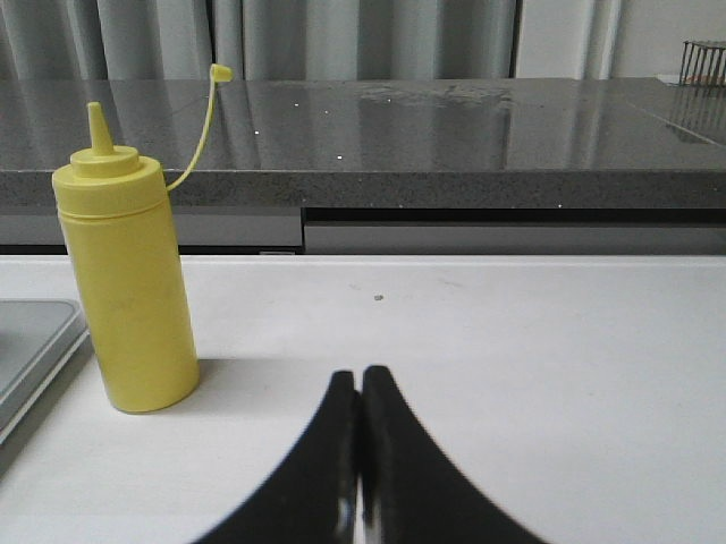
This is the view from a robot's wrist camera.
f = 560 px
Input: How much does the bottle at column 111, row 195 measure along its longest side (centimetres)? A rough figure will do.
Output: ~20 cm
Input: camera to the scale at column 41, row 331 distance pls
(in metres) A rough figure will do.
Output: ~0.41 m
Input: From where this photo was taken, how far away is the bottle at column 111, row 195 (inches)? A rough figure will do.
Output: ~12 in
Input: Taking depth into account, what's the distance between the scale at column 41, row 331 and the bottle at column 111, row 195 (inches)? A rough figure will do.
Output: ~6 in
